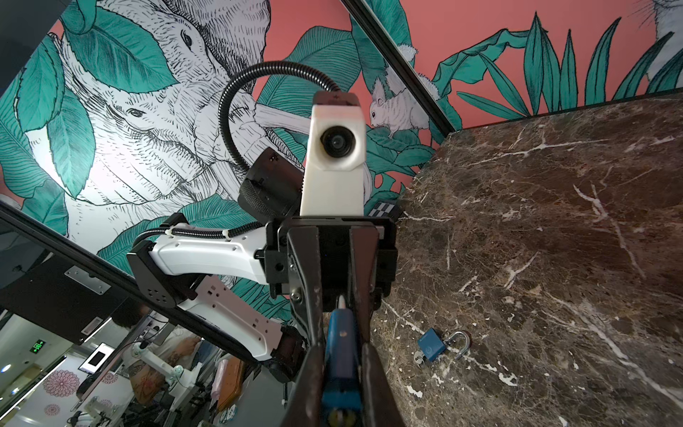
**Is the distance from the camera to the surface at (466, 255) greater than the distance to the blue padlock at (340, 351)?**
yes

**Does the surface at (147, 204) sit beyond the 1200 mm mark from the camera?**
no

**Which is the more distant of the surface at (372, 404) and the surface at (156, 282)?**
For the surface at (372, 404) versus the surface at (156, 282), the deeper object is the surface at (156, 282).

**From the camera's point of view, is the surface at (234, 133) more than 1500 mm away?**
no

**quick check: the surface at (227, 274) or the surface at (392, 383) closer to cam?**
Out of the surface at (227, 274) and the surface at (392, 383), closest to the camera is the surface at (227, 274).

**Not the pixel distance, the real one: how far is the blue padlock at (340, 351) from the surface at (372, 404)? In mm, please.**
Measured point to point, the blue padlock at (340, 351) and the surface at (372, 404) are 22 mm apart.

